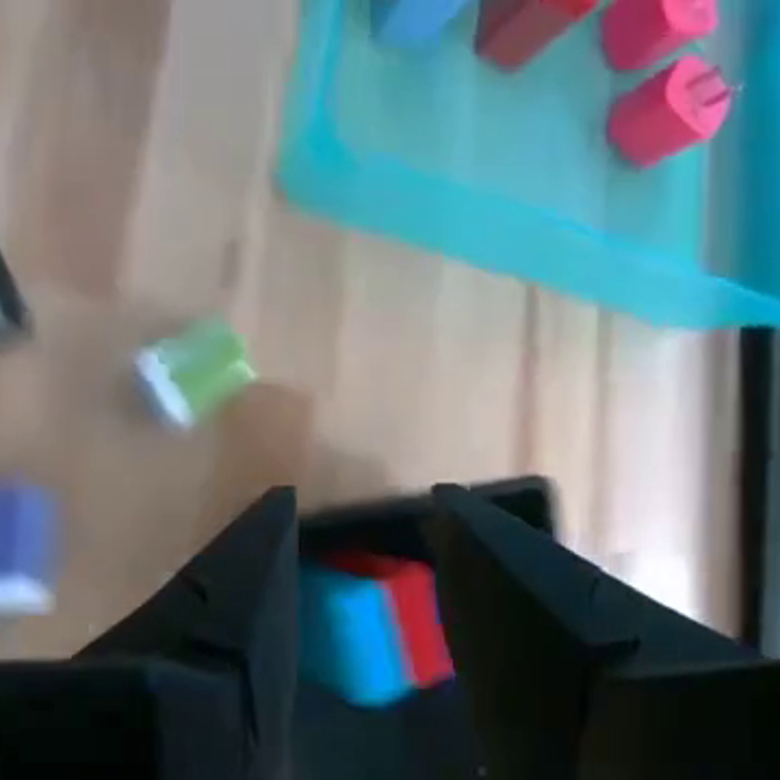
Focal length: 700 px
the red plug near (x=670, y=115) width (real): 36 millimetres.
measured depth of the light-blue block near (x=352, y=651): 208 millimetres.
